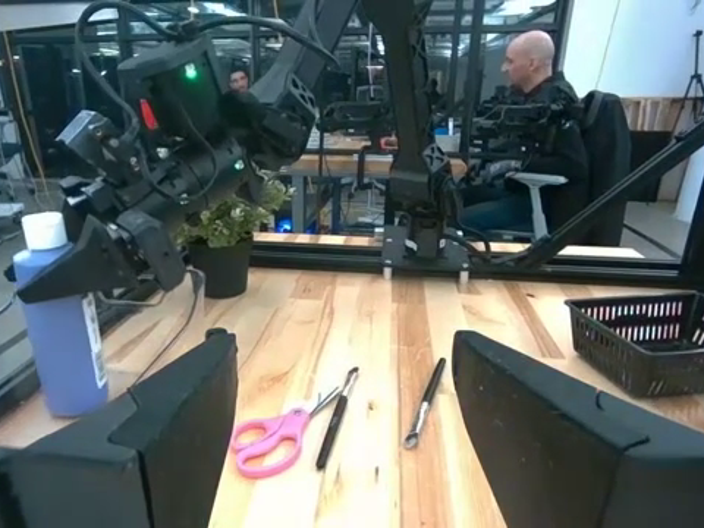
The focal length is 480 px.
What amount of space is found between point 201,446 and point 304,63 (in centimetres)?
43.2

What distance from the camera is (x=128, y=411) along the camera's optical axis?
0.063m

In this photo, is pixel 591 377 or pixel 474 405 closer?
pixel 474 405

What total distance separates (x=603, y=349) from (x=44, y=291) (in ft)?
1.558

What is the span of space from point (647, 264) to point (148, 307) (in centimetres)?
68.8

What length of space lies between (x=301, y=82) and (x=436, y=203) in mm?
289

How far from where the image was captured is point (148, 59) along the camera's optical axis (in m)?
0.340

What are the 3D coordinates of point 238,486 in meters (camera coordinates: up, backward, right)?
(-0.151, -0.314, -0.077)

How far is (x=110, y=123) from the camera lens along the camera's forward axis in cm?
32.9

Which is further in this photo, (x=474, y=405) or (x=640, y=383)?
(x=640, y=383)

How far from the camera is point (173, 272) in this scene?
323mm

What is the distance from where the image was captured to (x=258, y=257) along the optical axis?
2.362 ft

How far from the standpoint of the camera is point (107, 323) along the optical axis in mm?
513

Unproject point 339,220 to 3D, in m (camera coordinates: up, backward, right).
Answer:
(0.249, -2.745, -0.078)

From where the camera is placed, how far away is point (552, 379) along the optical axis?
82 mm

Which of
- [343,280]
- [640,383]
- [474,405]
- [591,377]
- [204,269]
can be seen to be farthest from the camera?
[343,280]

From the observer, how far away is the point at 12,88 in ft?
12.063

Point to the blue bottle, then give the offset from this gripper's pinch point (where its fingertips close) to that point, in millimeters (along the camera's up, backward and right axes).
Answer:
(60,336), offset (-35, -232, -222)
